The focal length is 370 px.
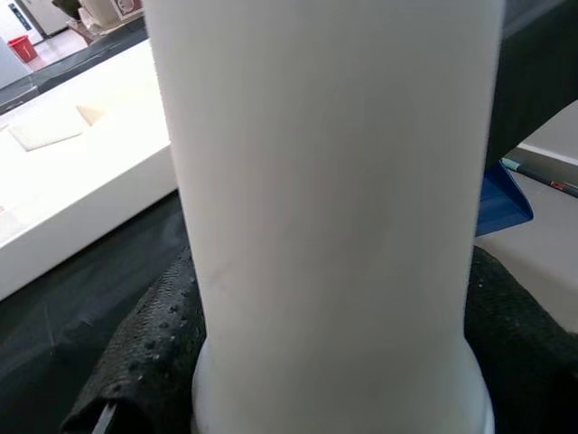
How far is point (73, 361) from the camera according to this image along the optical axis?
0.587 ft

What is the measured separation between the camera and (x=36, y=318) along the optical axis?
0.197 m

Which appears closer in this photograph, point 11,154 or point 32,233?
point 32,233

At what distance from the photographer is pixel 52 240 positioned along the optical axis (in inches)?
8.50

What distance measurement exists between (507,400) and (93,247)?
23.0 cm

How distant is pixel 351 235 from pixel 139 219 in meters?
0.209

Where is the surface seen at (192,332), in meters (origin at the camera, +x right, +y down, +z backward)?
(-0.017, 0.020, -0.062)

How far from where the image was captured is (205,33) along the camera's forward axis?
0.045 m

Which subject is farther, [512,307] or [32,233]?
[32,233]

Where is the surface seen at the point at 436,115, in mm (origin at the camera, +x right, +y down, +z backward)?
(19, -14, -48)

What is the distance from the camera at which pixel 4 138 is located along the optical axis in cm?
38.8

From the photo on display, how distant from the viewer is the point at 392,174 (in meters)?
0.050

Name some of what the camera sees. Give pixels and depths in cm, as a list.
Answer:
- leg [334, 207]: 5.2 cm

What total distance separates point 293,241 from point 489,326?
3.7 cm

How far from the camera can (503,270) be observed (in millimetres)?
66

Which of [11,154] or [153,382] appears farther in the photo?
[11,154]

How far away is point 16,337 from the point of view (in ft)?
0.626
